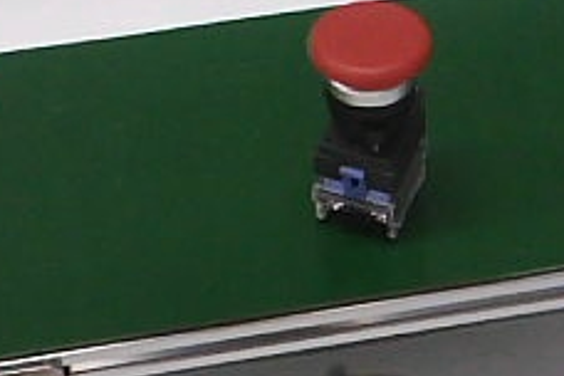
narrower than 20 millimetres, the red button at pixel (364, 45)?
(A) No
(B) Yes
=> (A) No
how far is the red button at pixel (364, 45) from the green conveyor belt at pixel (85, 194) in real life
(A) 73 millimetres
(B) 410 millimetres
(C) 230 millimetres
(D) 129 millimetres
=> (D) 129 millimetres
